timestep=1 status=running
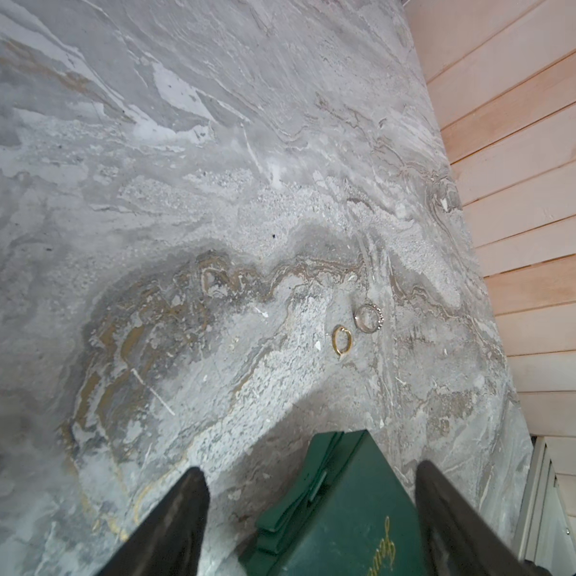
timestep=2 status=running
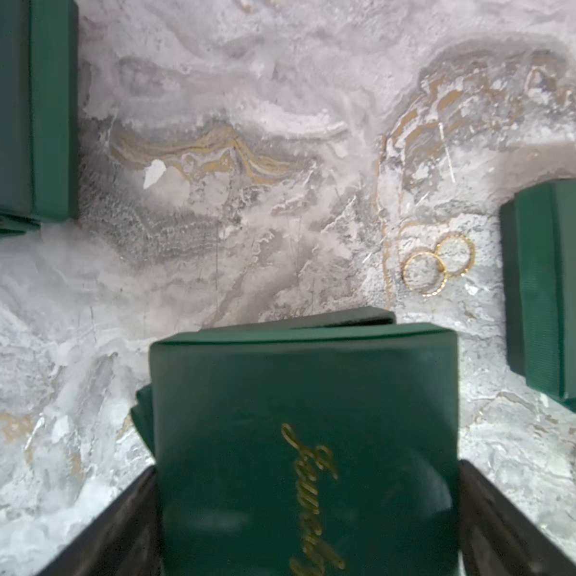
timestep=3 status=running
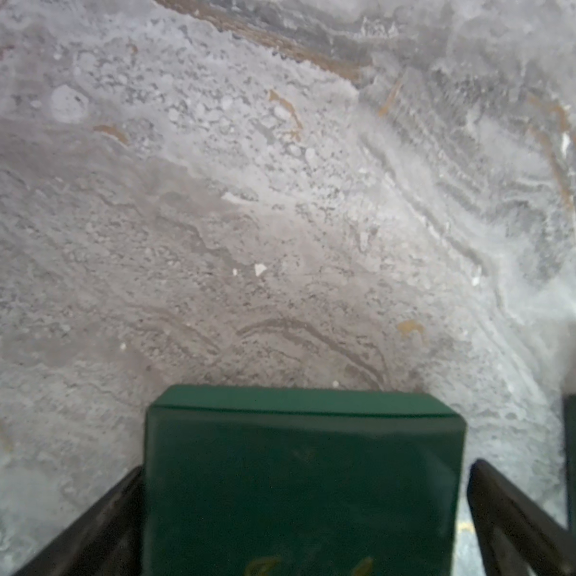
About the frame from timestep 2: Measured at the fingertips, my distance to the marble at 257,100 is 14.0cm.
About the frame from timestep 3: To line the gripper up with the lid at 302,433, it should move 0.2cm to the left and 2.6cm up.
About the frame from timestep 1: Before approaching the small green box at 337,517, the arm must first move 1.3cm to the right and 6.9cm down.
